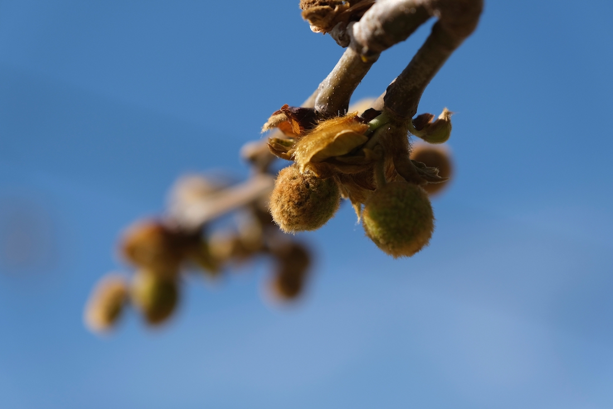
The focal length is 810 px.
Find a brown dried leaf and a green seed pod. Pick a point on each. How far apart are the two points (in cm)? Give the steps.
Brown dried leaf: pixel (330, 140), depth: about 10.8 cm
Green seed pod: pixel (399, 219), depth: about 10.6 cm
Offset in the image plane: about 1.4 cm
Depth offset = 10.8 - 10.6 = 0.2 cm
Straight-line distance = sqrt(offset in the image plane^2 + depth offset^2) = sqrt(1.4^2 + 0.2^2) = 1.4 cm
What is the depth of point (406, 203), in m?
0.106
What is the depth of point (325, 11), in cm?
10.8
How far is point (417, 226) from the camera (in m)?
0.107
